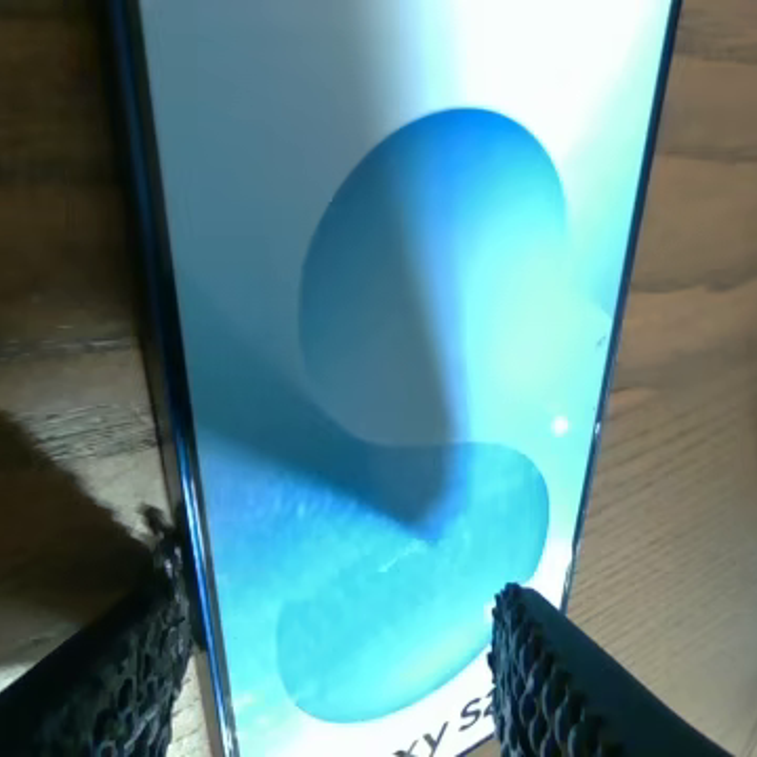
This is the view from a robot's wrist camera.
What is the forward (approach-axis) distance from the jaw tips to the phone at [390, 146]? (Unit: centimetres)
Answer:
About 0.6 cm.
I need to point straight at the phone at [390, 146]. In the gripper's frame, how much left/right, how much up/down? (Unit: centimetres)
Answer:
Right 0.7 cm, up 6.2 cm.
